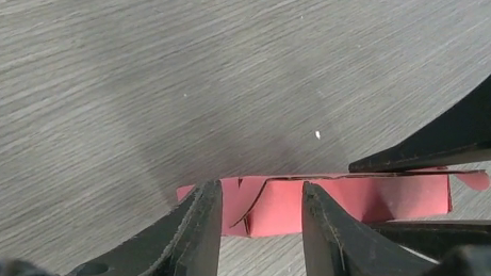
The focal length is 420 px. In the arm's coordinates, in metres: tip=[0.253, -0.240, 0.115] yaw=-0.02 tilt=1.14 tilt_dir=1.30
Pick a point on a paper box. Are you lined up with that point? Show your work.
Paper box: pixel (261, 205)
Spot straight below the gripper: (261, 192)
Gap right in the image ≈ 0.010 m
Gap up in the image ≈ -0.003 m
Image right, in the arm's axes = (cos(yaw), sin(yaw)) = (cos(-0.02), sin(-0.02)) = (1.000, -0.020)
Image up, in the arm's axes = (-sin(yaw), cos(yaw)) = (0.020, 1.000)
Move = gap right × image right + gap up × image up = 0.010 × (1.000, -0.020) + (-0.003) × (0.020, 1.000) = (0.010, -0.003) m
Goal = tip + move = (0.253, -0.240) + (0.010, -0.003) = (0.263, -0.243) m
Length of the move = √(0.010² + (-0.003)²) = 0.010 m
Lined up (within 0.02 m)? 0.010 < 0.02, so yes
